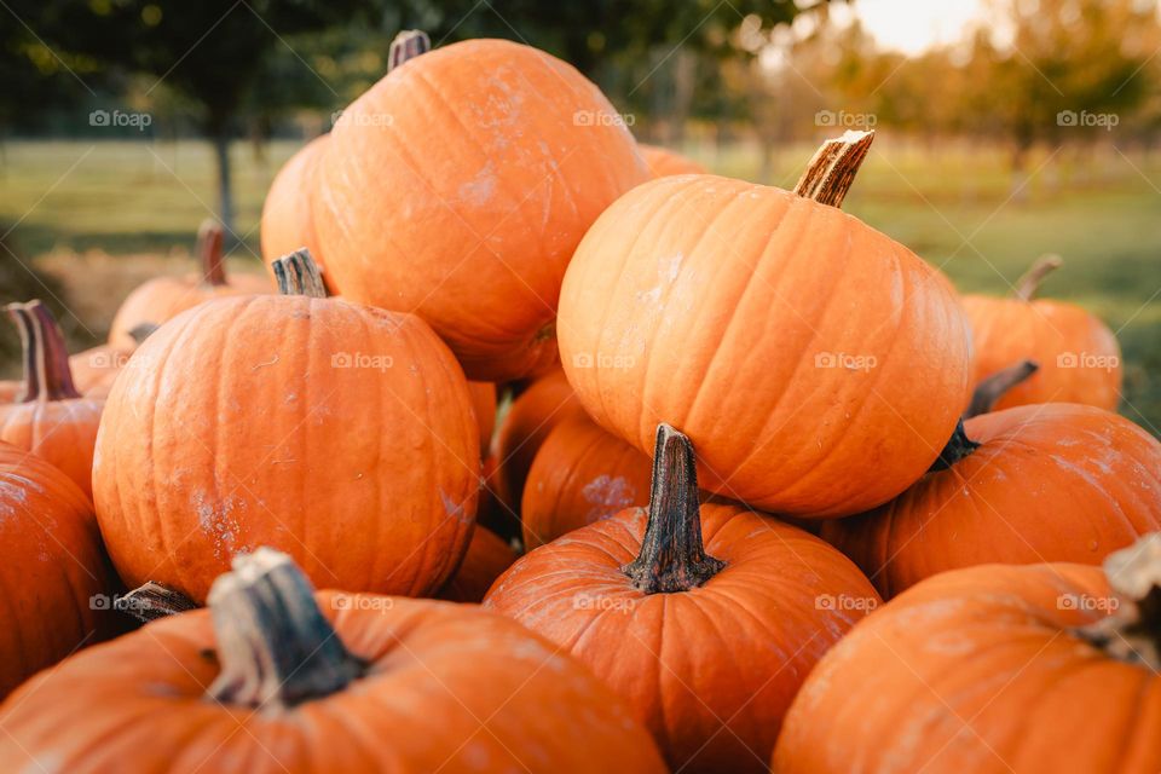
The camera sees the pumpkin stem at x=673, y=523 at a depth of 30.0 inches.
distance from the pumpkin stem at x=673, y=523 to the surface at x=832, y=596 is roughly 4.2 inches
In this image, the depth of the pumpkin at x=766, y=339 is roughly 30.7 inches.
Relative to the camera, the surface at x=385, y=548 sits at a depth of 32.0 inches.
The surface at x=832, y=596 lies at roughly 30.1 inches from the camera.
